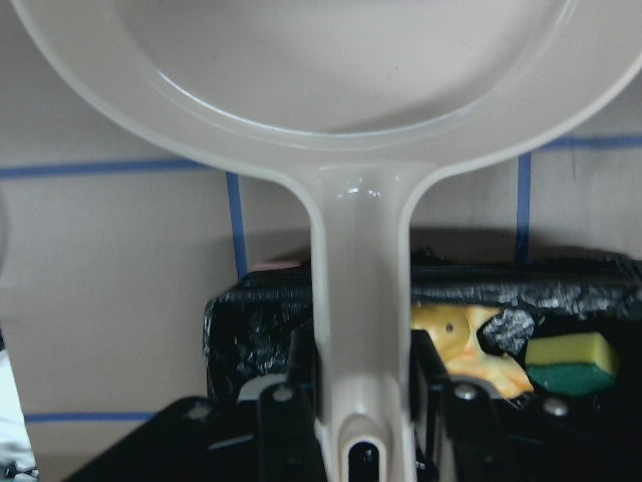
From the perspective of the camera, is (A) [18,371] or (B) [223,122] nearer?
(B) [223,122]

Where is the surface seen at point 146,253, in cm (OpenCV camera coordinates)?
(-16.2, 1.2, 41.6)

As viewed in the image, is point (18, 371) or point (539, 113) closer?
point (539, 113)

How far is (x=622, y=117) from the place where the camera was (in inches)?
14.35

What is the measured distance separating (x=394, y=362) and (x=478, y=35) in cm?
13.9

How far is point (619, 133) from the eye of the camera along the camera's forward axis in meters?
0.367

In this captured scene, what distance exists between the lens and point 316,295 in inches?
5.82

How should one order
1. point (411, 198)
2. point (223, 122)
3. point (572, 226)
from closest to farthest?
point (411, 198), point (223, 122), point (572, 226)

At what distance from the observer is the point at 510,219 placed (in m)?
0.389

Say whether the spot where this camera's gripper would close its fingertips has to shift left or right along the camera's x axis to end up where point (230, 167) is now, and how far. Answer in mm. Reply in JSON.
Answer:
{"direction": "left", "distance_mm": 43}

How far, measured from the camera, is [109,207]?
0.408 meters

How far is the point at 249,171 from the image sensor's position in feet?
0.483

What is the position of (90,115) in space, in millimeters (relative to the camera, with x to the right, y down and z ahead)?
(-198, -103, 389)

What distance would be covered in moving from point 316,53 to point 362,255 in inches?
3.84

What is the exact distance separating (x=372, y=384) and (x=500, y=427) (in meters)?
0.062

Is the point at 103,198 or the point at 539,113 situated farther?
the point at 103,198

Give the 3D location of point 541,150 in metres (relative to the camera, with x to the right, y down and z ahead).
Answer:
(0.169, -0.071, 0.374)

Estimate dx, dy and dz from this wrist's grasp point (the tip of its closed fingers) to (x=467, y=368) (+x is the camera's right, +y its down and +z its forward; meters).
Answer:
(0.092, 0.057, 0.191)

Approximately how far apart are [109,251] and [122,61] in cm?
28.0

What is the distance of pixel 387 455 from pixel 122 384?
1.254ft

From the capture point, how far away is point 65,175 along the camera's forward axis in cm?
40.4

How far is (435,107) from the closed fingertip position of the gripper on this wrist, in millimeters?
109

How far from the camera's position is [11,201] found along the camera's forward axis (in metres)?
0.413

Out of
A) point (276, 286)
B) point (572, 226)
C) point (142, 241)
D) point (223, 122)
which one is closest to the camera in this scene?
point (223, 122)

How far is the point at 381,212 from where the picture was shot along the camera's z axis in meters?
0.148

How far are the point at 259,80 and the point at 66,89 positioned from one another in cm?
27.1

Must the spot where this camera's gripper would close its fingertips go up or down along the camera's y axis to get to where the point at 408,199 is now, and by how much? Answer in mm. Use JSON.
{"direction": "up", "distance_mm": 51}
